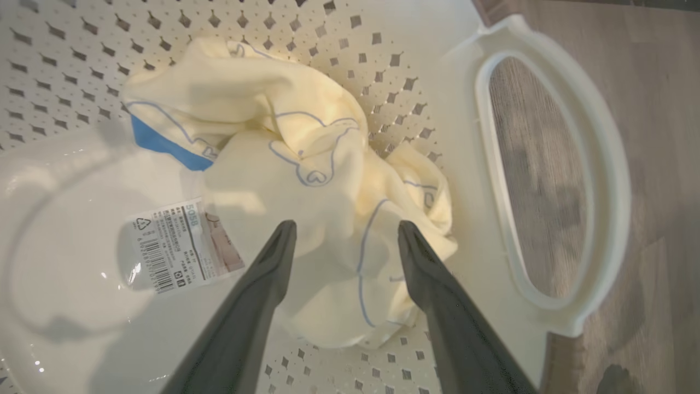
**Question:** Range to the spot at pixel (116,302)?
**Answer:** 6.6 in

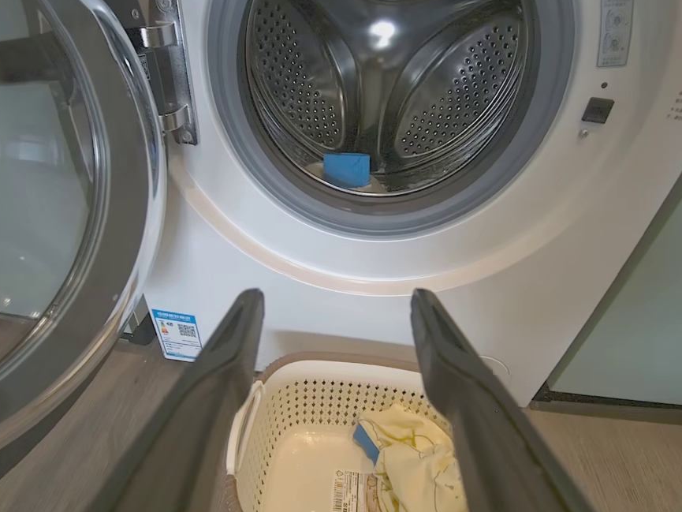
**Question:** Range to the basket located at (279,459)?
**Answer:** 21.4 in

